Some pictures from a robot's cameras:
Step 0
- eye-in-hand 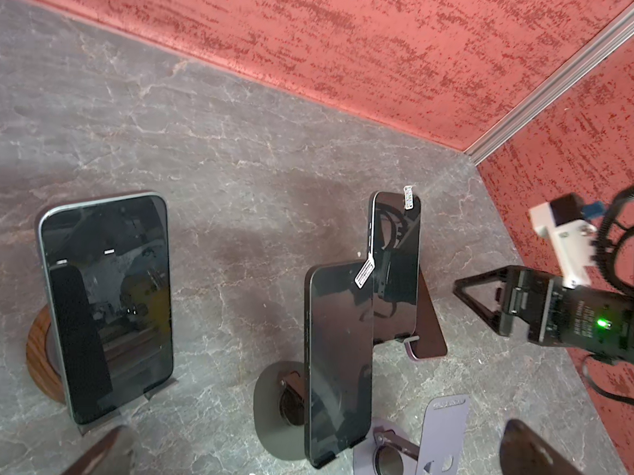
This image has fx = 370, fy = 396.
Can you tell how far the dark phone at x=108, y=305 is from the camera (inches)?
~9.1 inches

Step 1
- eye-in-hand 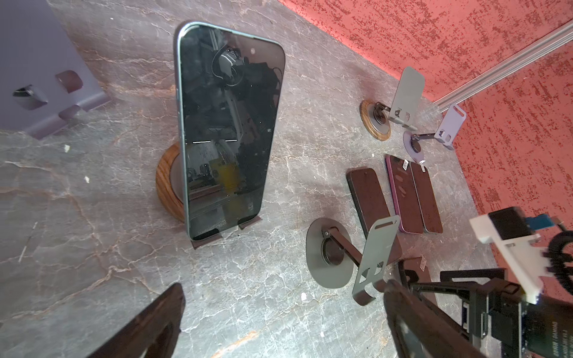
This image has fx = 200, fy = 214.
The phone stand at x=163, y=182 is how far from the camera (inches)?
~7.4 inches

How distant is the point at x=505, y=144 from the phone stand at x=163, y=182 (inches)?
~34.9 inches

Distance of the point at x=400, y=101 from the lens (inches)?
~15.0 inches

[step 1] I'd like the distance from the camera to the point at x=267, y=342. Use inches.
~7.8 inches

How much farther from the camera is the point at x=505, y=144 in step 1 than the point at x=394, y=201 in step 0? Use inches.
8.9 inches

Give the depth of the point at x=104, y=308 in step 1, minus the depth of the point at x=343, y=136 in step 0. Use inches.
-19.2 inches

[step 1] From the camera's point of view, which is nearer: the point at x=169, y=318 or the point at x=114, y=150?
the point at x=169, y=318

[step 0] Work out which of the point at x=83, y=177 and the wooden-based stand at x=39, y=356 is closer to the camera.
the wooden-based stand at x=39, y=356

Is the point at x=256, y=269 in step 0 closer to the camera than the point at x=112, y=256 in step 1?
no

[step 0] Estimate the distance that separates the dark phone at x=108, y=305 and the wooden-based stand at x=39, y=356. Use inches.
~3.4 inches

